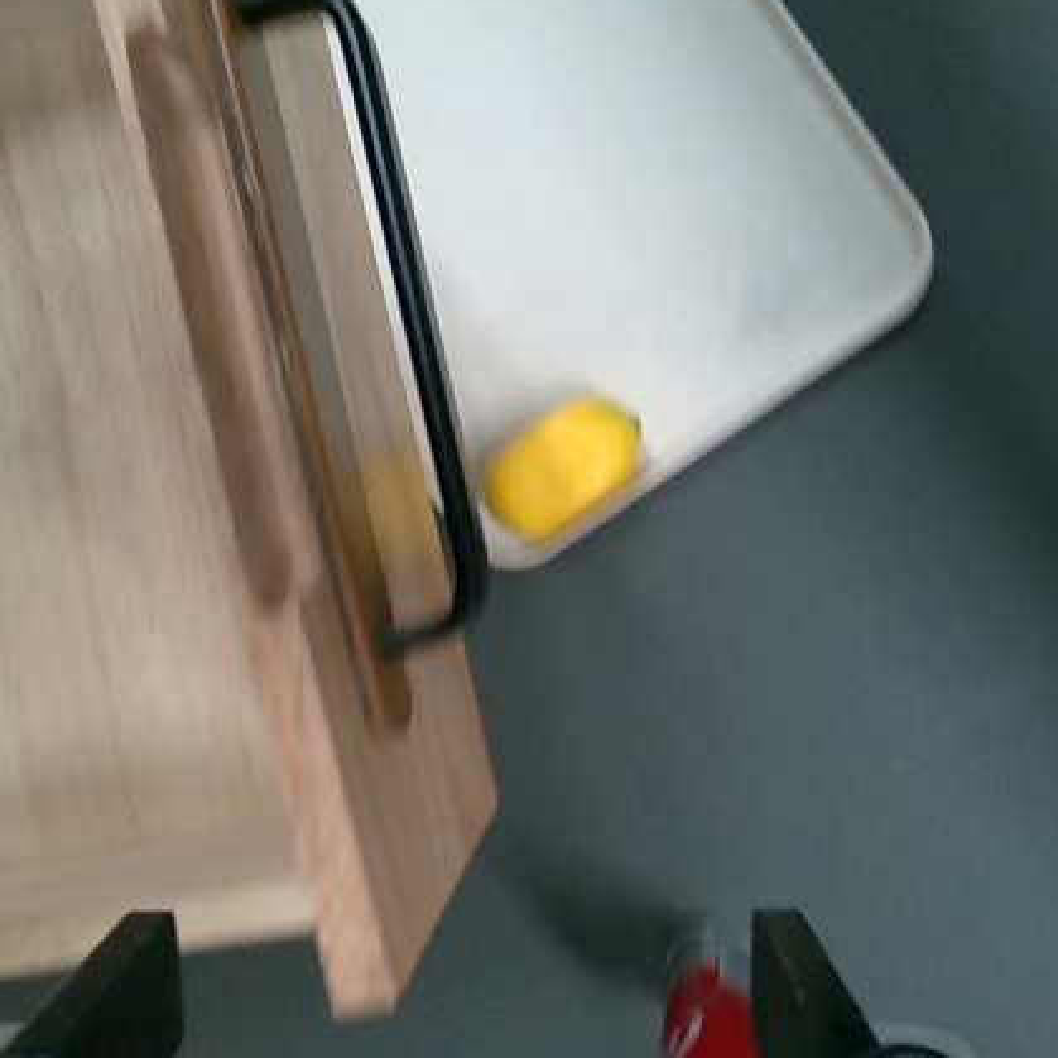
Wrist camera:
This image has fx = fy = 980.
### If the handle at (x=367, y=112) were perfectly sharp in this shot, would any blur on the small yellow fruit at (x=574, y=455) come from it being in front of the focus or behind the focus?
behind the focus

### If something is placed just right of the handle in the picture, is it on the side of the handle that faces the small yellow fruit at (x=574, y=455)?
yes

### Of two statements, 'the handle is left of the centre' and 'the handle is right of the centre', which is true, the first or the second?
the first

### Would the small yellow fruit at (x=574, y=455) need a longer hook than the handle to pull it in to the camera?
yes

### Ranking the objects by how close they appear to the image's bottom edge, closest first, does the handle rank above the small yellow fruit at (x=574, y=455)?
no

